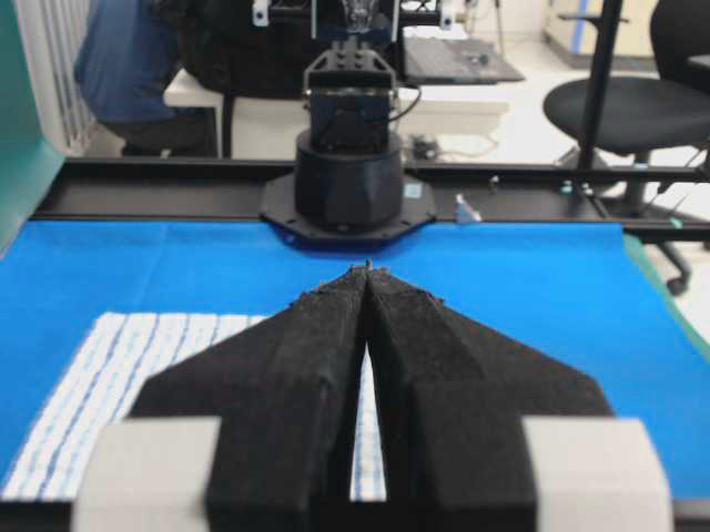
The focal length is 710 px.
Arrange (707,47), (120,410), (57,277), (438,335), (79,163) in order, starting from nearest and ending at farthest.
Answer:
(438,335) < (120,410) < (57,277) < (79,163) < (707,47)

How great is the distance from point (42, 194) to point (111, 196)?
0.080 metres

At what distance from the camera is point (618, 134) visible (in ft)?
6.291

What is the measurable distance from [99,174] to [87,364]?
394 mm

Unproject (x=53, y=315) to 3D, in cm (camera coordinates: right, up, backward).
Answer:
(-26.8, -5.0, -65.5)

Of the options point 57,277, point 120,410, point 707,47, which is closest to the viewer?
point 120,410

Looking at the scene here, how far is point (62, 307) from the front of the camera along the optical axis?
664mm

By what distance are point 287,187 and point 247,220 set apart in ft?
0.232

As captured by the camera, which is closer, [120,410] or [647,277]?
[120,410]

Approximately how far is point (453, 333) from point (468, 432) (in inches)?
1.20

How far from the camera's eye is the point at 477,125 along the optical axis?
1680 mm

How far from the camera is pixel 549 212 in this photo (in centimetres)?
84.9

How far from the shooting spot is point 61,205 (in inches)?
33.23

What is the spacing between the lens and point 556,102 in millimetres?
2163

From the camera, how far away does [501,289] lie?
70.1cm

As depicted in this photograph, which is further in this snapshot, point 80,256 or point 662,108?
point 662,108

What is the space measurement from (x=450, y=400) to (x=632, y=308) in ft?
2.154

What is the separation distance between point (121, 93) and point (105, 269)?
120.5 centimetres

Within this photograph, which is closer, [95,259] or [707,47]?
[95,259]

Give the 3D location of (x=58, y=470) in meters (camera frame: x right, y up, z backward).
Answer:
(-0.200, -0.148, -0.496)

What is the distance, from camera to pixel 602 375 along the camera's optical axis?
592 mm

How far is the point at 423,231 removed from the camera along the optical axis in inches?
31.46

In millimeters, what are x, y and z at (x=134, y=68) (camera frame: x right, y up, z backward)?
(-517, 482, -1756)
